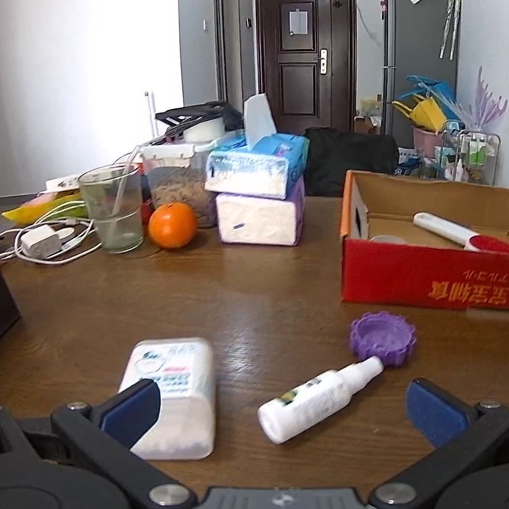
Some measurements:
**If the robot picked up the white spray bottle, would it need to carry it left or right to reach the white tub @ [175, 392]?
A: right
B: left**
B

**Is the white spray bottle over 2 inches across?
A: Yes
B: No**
B

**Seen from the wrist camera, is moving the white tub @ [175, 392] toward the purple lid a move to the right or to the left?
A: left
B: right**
B

